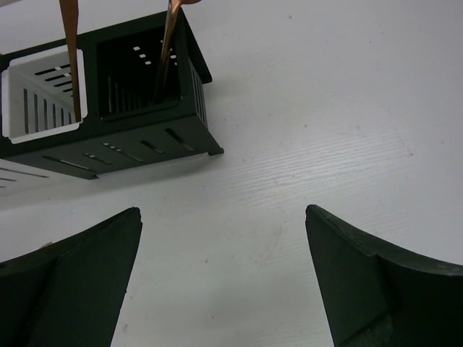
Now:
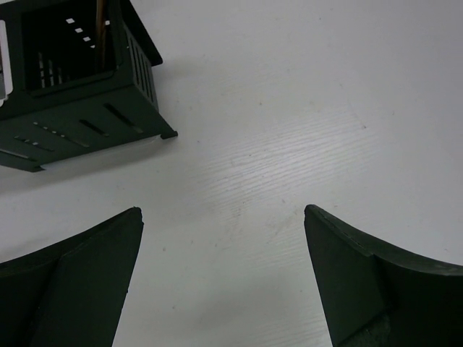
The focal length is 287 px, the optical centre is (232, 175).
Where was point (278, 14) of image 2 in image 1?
[327, 37]
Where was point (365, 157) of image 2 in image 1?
[410, 184]
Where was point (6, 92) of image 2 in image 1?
[82, 116]
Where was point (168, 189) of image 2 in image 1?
[213, 203]
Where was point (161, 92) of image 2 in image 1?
[210, 109]
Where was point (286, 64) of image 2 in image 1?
[333, 87]
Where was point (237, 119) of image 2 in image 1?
[282, 140]
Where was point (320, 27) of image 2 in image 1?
[369, 50]
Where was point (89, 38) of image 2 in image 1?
[150, 62]
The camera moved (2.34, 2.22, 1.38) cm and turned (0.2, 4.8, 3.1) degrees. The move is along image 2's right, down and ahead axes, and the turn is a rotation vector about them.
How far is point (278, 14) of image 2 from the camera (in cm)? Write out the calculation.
Match in image 1: (327, 37)
Lens distortion: small
With the camera's turn undone = (327, 37) rotated by (-0.2, -4.8, -3.1) degrees = (294, 37)
Disparity in y = 37 − 14 = 23 px
Pixels from centre = 37 − 175 = -138 px
Depth = (focal length × move down − pixels from centre × move ahead) / disparity = (287 × 2.22 − (-138) × 1.38) / 23 = (637.14 − (-190.44)) / 23 = 827.58 / 23 = 36.0 cm
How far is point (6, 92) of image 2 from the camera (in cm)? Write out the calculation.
Match in image 1: (82, 116)
Lens distortion: small
With the camera's turn undone = (82, 116) rotated by (-0.2, -4.8, -3.1) degrees = (47, 123)
Disparity in x = 47 − 6 = 41 px
Pixels from centre = 47 − 232 = -185 px
Depth = (focal length × move right − pixels from centre × move ahead) / disparity = (287 × 2.34 − (-185) × 1.38) / 41 = (671.58 − (-255.3)) / 41 = 926.88 / 41 = 22.6 cm
